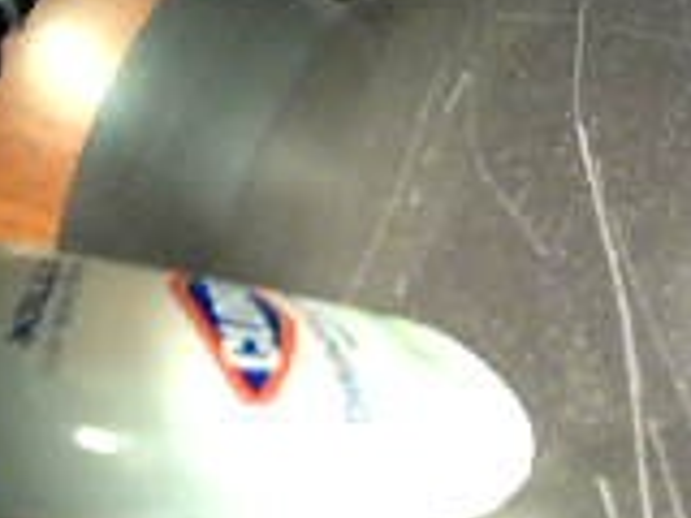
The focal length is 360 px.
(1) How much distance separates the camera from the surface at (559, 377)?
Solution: About 0.129 meters.
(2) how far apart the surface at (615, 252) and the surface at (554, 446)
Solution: About 0.087 meters.
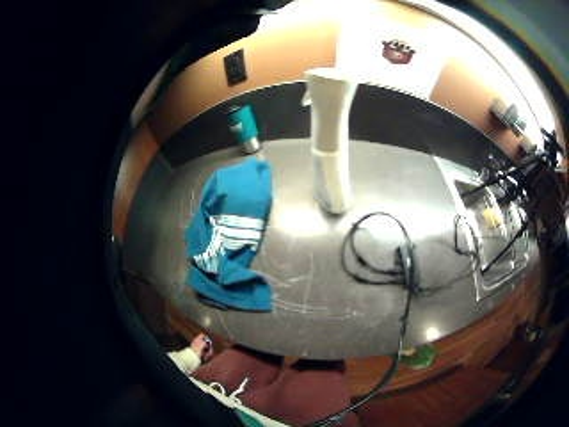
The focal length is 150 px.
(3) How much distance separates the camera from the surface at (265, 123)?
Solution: About 0.438 meters.
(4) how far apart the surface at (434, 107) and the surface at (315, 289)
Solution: About 0.618 meters.
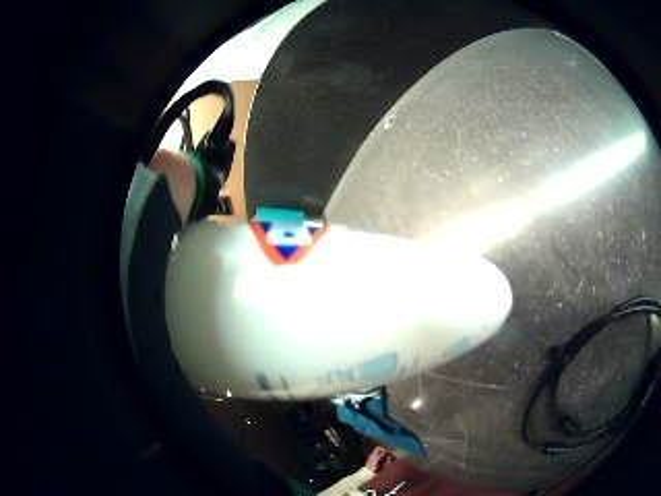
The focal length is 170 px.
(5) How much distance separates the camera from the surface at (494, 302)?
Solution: About 0.075 meters.
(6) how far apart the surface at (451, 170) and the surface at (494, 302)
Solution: About 0.116 meters.
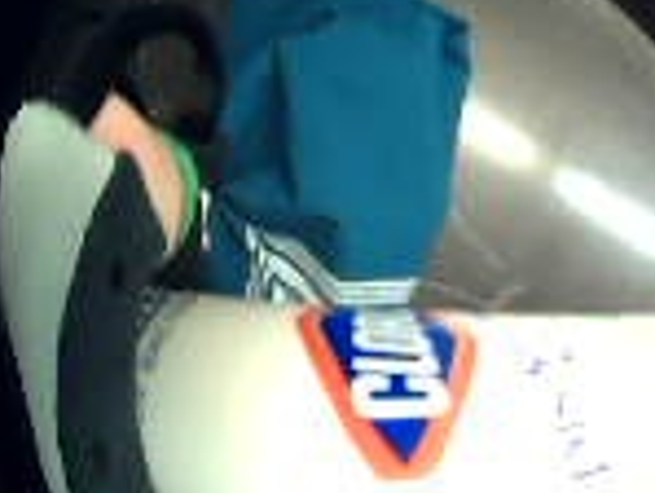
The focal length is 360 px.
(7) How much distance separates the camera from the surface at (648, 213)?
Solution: About 0.270 meters.
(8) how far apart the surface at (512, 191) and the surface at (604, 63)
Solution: About 0.173 meters.
